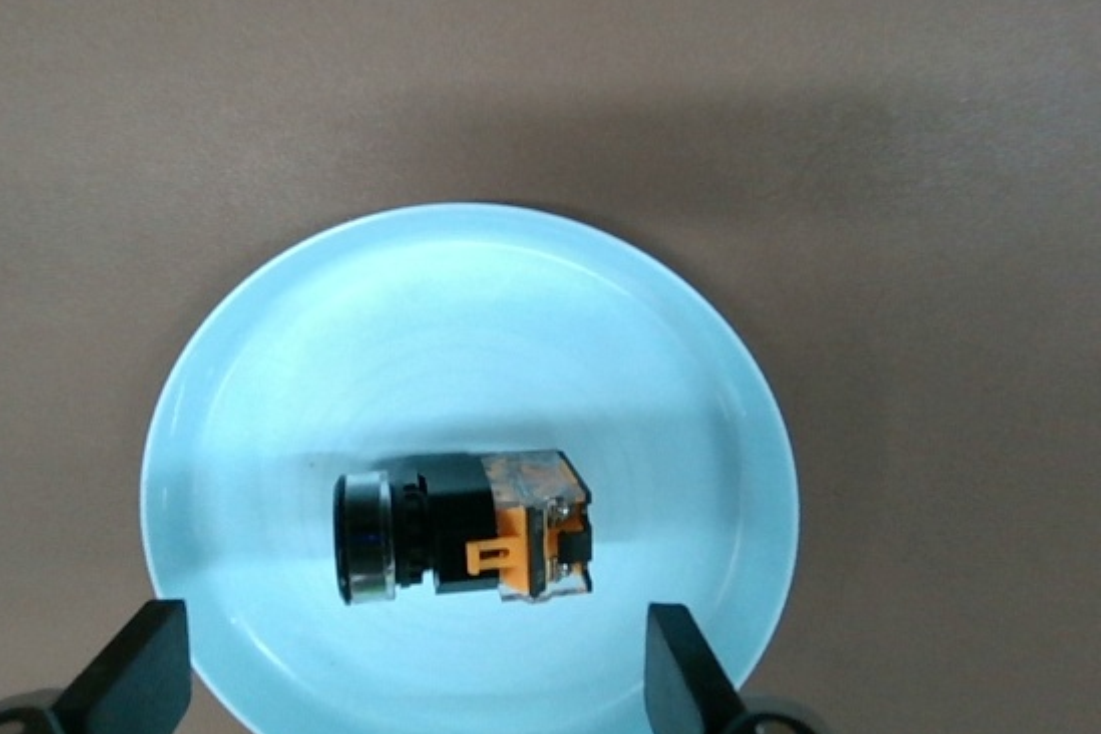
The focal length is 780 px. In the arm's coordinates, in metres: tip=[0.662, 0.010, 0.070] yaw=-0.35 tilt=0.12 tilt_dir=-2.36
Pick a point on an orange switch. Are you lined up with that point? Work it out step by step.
Orange switch: at (460, 536)
Where the gripper would land: (432, 569)
Error right in the image ≈ 0.007 m
Error up in the image ≈ 0.009 m
Image right, in the arm's axes = (cos(yaw), sin(yaw)) = (cos(-0.35), sin(-0.35)) = (0.939, -0.343)
Image up, in the arm's axes = (-sin(yaw), cos(yaw)) = (0.343, 0.939)
Move = error right * image right + error up * image up = 0.007 * (0.939, -0.343) + 0.009 * (0.343, 0.939) = (0.010, 0.006) m
Target = tip + move = (0.662, 0.010) + (0.010, 0.006) = (0.672, 0.016) m
Distance to move = sqrt(0.010^2 + 0.006^2) = 0.012 m
Lined up (within 0.02 m)? 0.012 < 0.02, so yes
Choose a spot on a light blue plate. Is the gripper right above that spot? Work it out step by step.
Light blue plate: at (620, 325)
Where the gripper would land: (432, 569)
Error right in the image ≈ 0.050 m
Error up in the image ≈ 0.059 m
Image right, in the arm's axes = (cos(yaw), sin(yaw)) = (cos(-0.35), sin(-0.35)) = (0.939, -0.343)
Image up, in the arm's axes = (-sin(yaw), cos(yaw)) = (0.343, 0.939)
Move = error right * image right + error up * image up = 0.050 * (0.939, -0.343) + 0.059 * (0.343, 0.939) = (0.067, 0.038) m
Target = tip + move = (0.662, 0.010) + (0.067, 0.038) = (0.729, 0.048) m
Distance to move = sqrt(0.067^2 + 0.038^2) = 0.077 m
Lined up (within 0.02 m)? 0.077 >= 0.02, so no
